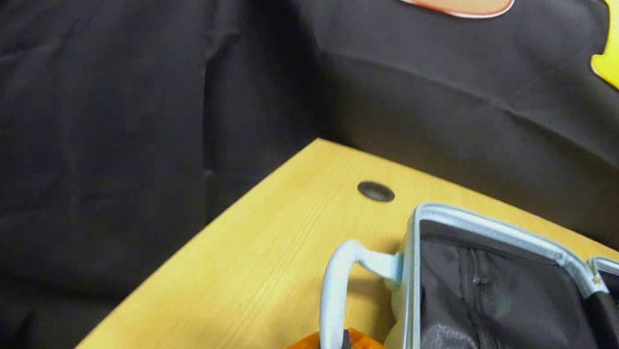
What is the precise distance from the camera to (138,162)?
0.48 m

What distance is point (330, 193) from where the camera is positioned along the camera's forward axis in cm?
33.3

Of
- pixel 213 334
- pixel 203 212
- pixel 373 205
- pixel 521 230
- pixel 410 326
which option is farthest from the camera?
pixel 203 212

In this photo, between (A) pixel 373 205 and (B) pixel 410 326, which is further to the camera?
(A) pixel 373 205

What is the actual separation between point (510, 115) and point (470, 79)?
3.69 inches

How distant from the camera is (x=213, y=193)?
0.63 metres

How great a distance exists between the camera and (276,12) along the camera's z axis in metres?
0.44

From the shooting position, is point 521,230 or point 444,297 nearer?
point 444,297

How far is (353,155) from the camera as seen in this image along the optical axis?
1.481 feet

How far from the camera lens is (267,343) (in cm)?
15.1

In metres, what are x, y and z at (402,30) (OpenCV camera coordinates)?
(0.138, -0.269, 0.391)

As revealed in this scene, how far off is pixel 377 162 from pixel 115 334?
1.368 ft

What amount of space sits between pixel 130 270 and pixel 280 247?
54.2 centimetres

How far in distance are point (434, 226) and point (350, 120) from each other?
31.3 centimetres

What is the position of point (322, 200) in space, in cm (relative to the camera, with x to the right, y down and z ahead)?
(1.4, 3.3, 31.9)

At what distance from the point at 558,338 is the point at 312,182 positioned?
321 millimetres

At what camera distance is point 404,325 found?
12.5 centimetres

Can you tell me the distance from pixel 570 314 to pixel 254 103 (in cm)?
57.8

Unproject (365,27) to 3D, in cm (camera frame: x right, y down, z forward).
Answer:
(8.2, -27.7, 40.8)

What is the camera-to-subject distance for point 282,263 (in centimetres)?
22.1

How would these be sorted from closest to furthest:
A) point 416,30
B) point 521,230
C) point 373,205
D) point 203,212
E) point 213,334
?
point 213,334
point 521,230
point 373,205
point 416,30
point 203,212

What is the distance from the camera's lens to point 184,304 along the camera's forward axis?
166 mm
